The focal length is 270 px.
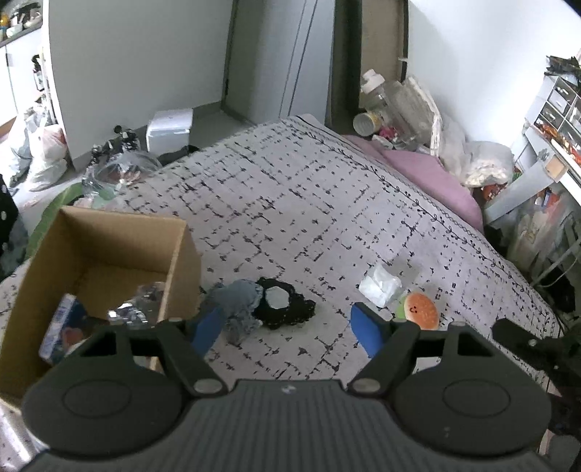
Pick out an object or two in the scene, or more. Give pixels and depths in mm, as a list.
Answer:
- pink pillow (429, 174): 510 mm
- plush burger (420, 310): 276 mm
- can (367, 123): 633 mm
- white tissue pack (380, 289): 290 mm
- black lacy cloth (287, 304): 279 mm
- patterned bedspread (291, 203): 383 mm

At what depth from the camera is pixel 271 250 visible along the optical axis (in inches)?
13.22

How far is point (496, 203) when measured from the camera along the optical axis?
1.645 feet

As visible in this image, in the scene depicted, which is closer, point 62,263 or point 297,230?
point 62,263

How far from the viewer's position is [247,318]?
0.256 m

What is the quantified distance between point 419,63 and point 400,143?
1.336 ft

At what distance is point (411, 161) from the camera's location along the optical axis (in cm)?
53.3

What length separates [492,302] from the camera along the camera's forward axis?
0.327 metres

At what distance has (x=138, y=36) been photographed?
773 millimetres

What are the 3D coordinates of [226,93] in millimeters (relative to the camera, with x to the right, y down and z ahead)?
(-362, -877, 1391)

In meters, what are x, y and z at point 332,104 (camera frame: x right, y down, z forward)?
(0.109, -0.334, 0.592)

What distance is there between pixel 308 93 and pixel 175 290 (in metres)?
1.131

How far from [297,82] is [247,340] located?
115.3cm

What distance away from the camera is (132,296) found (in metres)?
0.256

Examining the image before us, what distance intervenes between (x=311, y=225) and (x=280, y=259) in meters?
0.070

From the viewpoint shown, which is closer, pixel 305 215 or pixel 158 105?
pixel 305 215

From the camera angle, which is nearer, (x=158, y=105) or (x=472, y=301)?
(x=472, y=301)

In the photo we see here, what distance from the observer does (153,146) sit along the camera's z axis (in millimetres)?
1041
